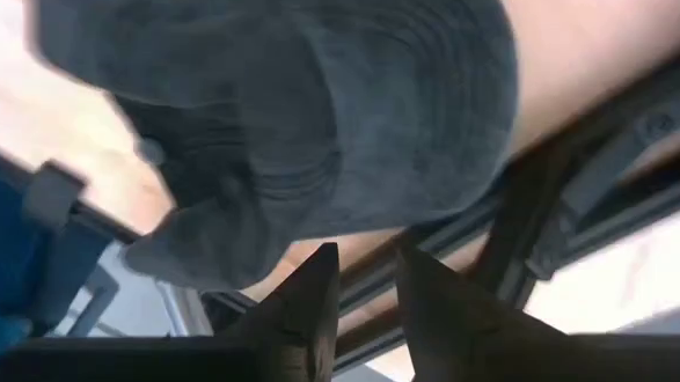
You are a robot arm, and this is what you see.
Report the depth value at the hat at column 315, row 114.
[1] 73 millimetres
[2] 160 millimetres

2

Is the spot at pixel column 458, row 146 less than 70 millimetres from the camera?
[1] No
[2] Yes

1

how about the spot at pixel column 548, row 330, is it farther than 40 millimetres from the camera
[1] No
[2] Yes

2

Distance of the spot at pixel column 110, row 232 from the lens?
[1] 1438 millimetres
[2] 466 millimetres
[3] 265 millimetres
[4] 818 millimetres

3

